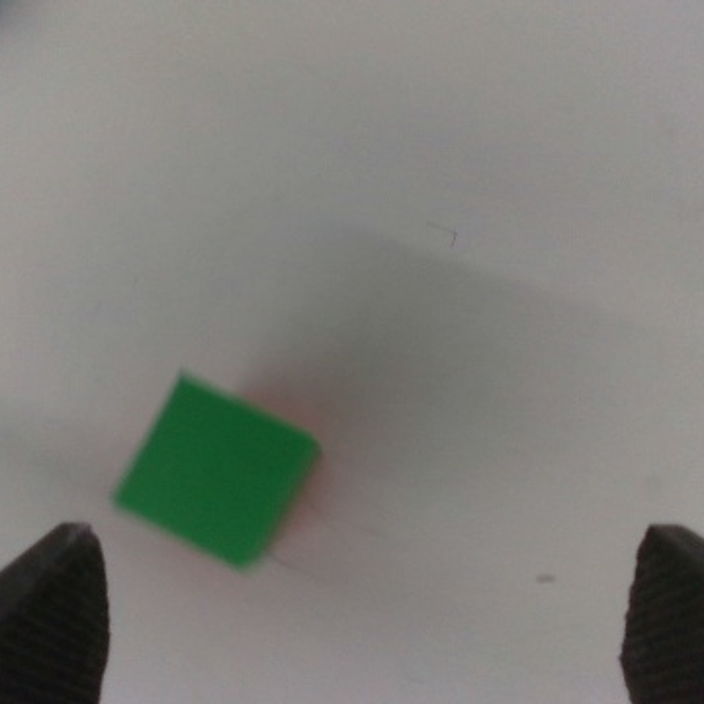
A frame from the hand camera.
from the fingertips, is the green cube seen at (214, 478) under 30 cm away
yes
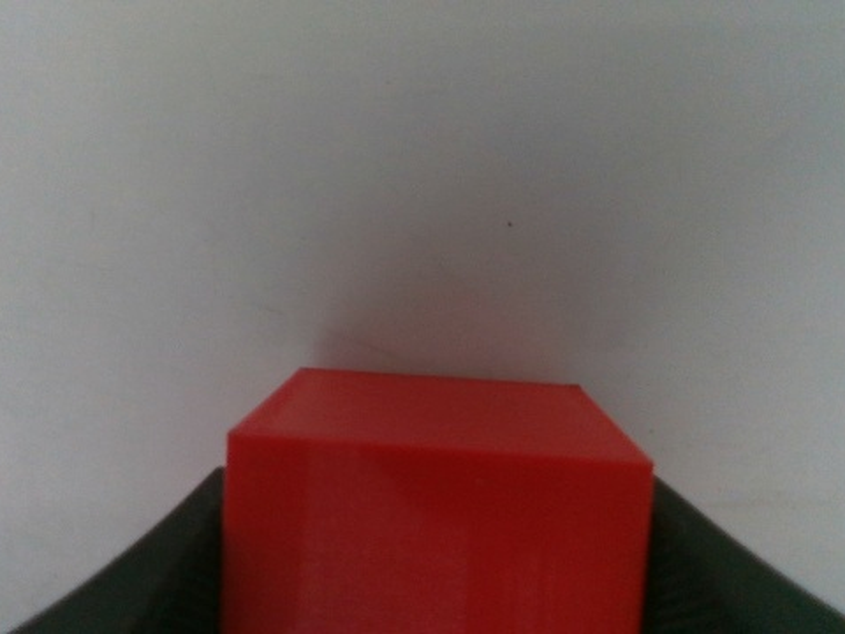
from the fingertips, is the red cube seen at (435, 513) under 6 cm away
yes
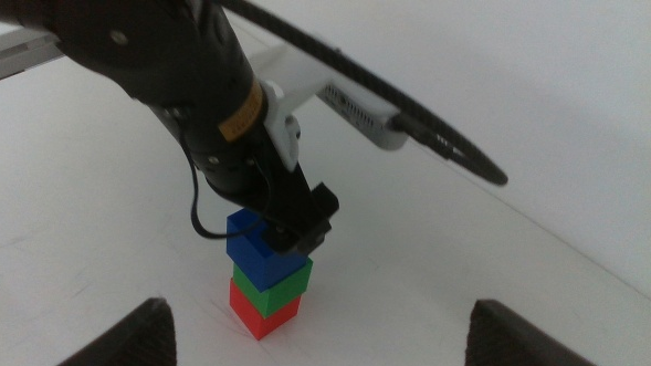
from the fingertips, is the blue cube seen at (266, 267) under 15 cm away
no
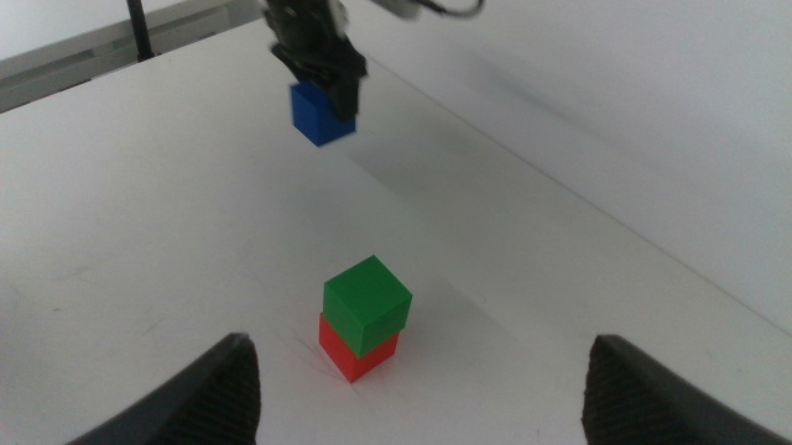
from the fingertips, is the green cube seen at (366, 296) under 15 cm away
no
